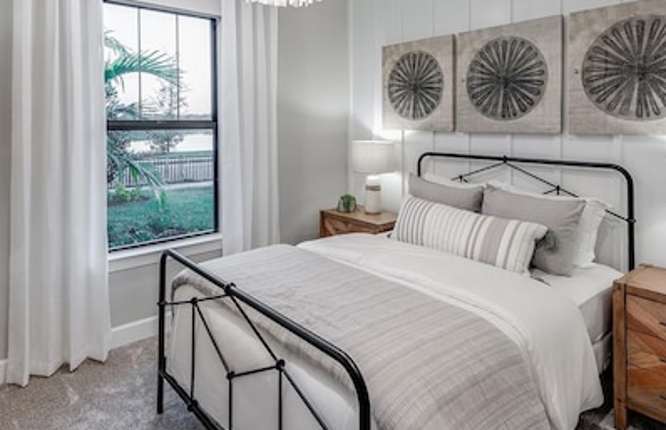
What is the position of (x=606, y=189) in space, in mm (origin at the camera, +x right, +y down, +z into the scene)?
(1558, -149, 2704)

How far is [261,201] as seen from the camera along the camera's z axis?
3.69 meters

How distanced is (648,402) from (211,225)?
294cm

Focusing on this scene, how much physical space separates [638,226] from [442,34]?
6.01ft

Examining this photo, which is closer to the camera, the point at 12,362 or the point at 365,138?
the point at 12,362

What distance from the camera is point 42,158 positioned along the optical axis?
9.00 feet

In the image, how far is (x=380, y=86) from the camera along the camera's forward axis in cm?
394

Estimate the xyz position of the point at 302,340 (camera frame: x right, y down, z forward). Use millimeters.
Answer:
(-101, 411, 1635)

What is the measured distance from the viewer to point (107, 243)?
317 cm

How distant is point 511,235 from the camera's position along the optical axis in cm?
243

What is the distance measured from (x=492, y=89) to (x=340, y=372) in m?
2.34

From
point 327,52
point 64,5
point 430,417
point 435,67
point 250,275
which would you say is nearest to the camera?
point 430,417

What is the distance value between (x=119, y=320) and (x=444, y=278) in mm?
2238

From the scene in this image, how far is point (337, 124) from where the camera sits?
4.21 meters

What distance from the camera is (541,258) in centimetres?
245

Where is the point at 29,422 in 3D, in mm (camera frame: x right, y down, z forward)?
(-1473, 998, 2452)

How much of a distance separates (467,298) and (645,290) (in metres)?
0.83

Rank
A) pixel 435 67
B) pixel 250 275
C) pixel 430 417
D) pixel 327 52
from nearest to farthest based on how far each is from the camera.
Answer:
pixel 430 417
pixel 250 275
pixel 435 67
pixel 327 52

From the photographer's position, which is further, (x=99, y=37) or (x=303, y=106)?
(x=303, y=106)

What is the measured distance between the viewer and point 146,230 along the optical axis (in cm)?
351

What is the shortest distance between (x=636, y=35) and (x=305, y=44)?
2.40 meters

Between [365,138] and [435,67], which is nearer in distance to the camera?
[435,67]

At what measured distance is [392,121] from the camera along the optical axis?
3.83m
